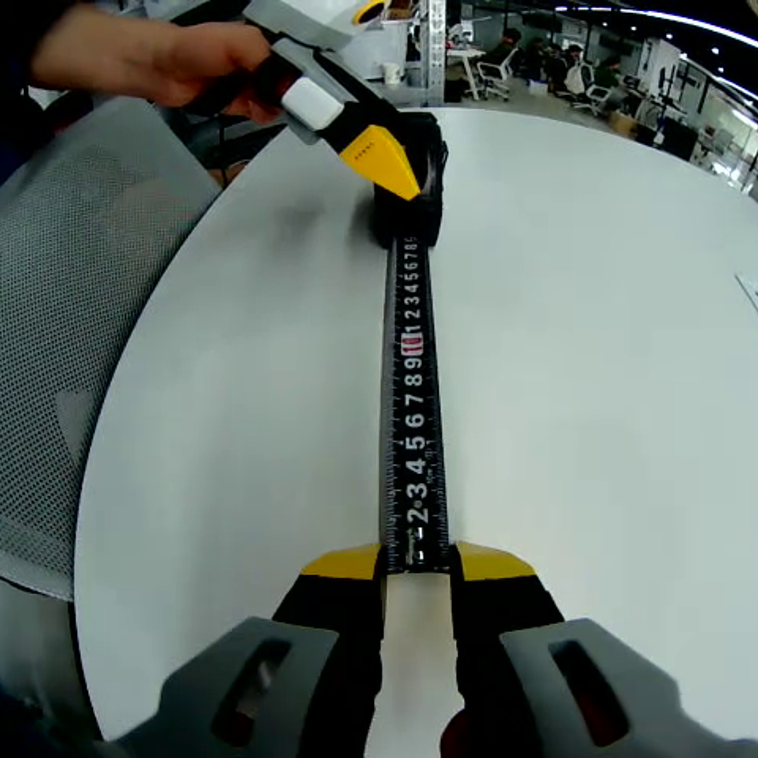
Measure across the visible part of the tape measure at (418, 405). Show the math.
True size ≈ 2.4 cm
Edge pixels: (382, 405), (439, 405)
Size in the image = 439 - 382 = 57 px
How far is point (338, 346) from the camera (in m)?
0.177
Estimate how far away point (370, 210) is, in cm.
24.7
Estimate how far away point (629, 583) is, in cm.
10.9
